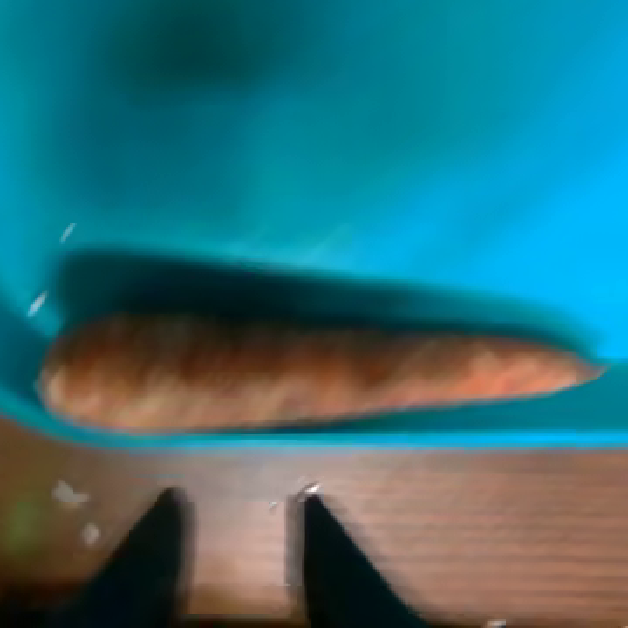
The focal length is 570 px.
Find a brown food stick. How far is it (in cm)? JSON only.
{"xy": [145, 374], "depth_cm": 11.7}
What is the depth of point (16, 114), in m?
0.112
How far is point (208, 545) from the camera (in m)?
0.188
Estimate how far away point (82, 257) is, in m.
0.129
